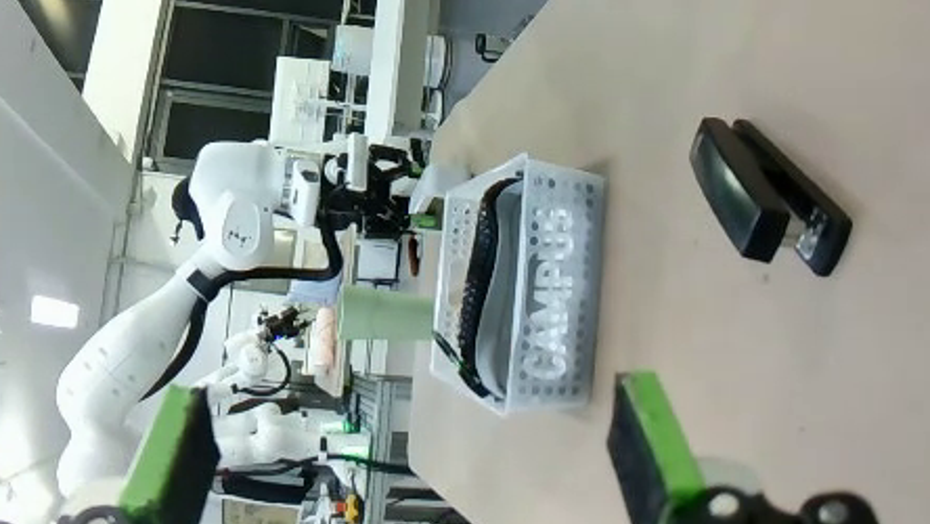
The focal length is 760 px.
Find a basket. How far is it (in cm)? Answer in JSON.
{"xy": [560, 256], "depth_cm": 60.1}
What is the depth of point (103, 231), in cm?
520.2
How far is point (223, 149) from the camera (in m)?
1.039
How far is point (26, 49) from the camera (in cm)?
365.6
